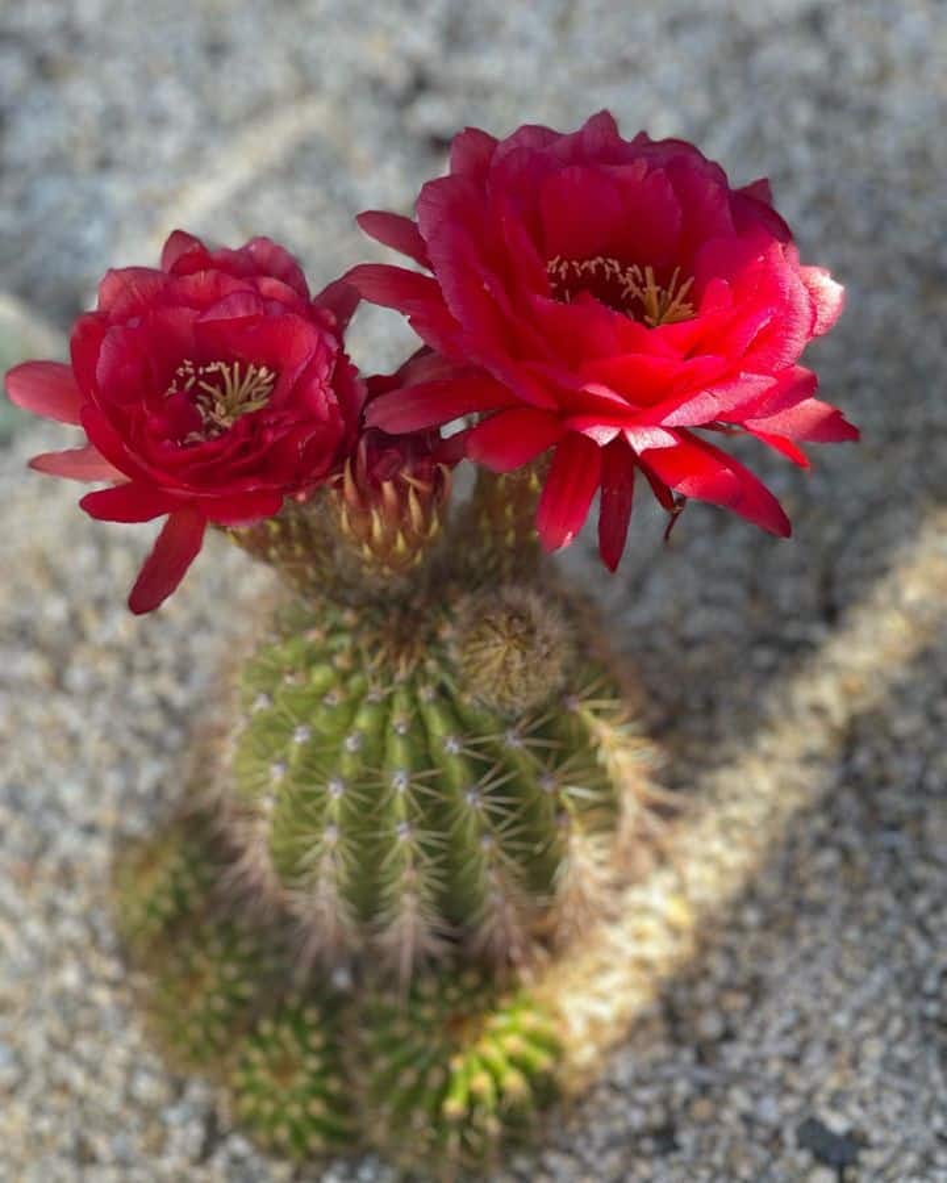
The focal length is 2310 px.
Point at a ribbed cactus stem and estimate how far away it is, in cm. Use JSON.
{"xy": [426, 776], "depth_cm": 49.0}
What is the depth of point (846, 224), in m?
0.721
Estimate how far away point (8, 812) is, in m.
0.628
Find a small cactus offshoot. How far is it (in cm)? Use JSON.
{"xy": [455, 1069], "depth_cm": 53.4}
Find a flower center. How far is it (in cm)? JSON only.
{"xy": [622, 288], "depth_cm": 44.1}
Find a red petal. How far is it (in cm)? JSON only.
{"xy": [717, 481], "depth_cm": 42.0}
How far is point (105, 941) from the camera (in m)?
0.602
